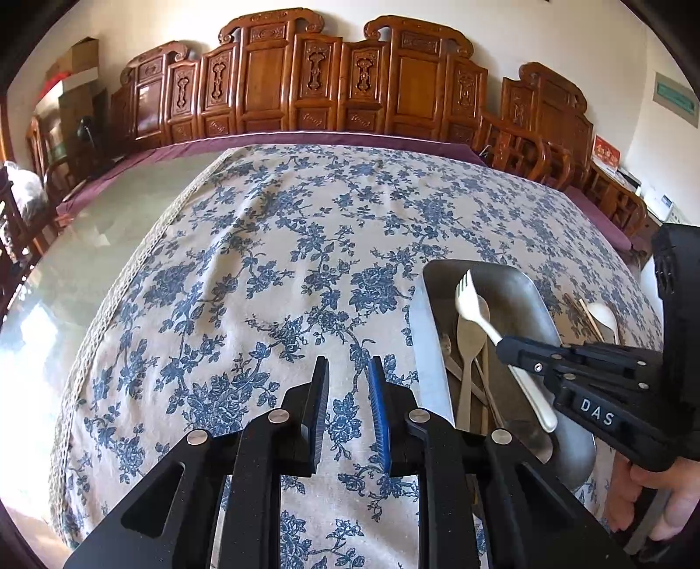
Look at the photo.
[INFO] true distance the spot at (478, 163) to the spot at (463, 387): 1063 millimetres
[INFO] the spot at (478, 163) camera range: 925 millimetres
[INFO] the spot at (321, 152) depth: 530 millimetres
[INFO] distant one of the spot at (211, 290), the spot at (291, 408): the spot at (211, 290)
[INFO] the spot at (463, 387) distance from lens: 194 millimetres
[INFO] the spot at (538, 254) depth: 347 millimetres
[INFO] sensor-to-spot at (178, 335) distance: 214 millimetres
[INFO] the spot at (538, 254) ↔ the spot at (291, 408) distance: 427 millimetres
